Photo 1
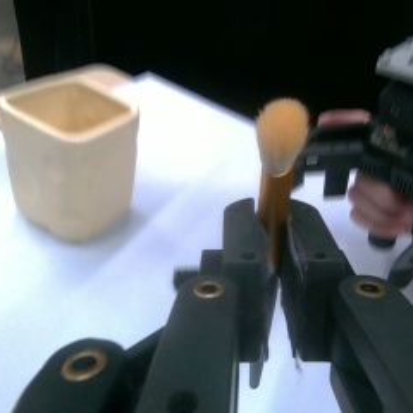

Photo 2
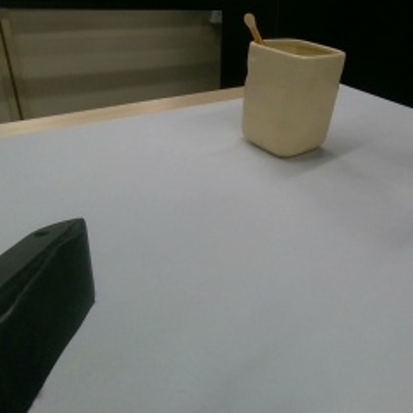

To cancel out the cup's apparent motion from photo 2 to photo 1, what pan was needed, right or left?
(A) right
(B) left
(B) left
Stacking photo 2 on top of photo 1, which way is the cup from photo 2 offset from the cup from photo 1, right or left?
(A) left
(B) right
(B) right
